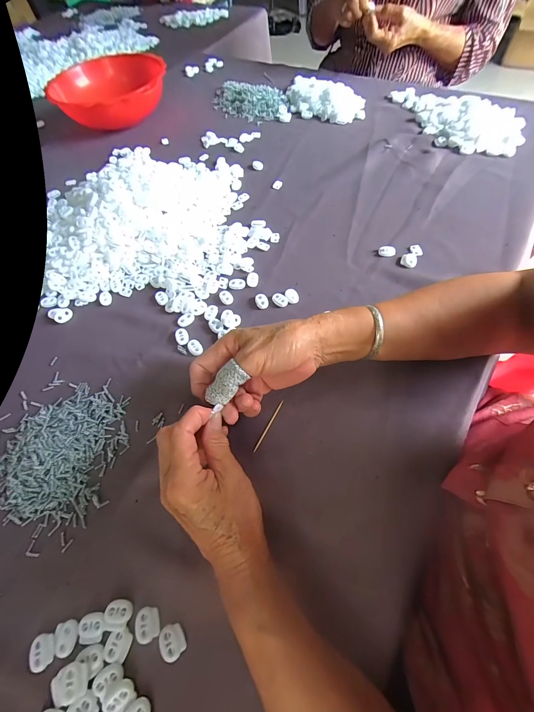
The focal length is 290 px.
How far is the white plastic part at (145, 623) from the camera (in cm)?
23.8
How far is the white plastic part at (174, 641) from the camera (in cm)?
23.2
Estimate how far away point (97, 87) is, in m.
0.596
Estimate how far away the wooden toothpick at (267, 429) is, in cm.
30.8
